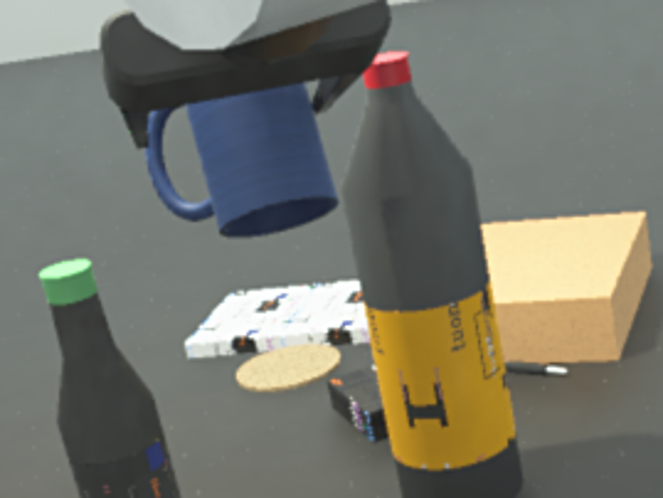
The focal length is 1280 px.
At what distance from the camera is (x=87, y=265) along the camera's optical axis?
0.788 metres

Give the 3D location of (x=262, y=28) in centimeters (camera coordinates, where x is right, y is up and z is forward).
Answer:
(-2.4, 7.8, 46.4)

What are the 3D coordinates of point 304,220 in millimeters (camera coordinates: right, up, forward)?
(-15, 16, 753)

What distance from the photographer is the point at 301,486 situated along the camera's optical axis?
0.961 m

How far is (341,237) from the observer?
1.571 meters

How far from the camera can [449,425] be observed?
843 mm

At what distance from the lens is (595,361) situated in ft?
3.505

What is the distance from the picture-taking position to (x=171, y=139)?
2383 millimetres

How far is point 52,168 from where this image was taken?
2.319 m

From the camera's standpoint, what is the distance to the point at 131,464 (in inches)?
31.38

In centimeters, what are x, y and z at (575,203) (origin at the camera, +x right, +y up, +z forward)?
(29.3, 5.5, 152.1)

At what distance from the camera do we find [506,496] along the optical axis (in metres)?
0.871
